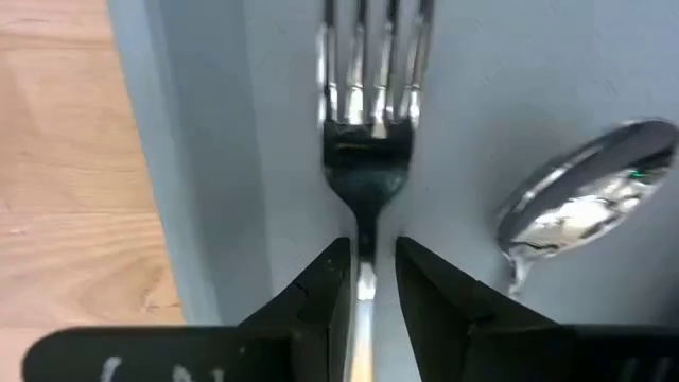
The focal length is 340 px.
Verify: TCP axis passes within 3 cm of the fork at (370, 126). No.
